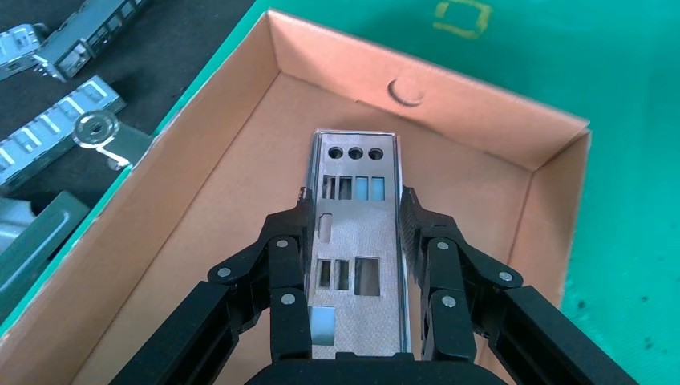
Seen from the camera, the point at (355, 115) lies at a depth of 8.6 inches.
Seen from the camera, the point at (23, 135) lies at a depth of 11.3 inches.
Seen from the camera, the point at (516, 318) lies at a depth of 3.8 inches.
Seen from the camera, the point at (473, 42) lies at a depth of 9.7 inches.
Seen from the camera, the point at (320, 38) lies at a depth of 7.4 inches.
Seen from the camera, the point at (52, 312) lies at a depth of 5.5 inches.
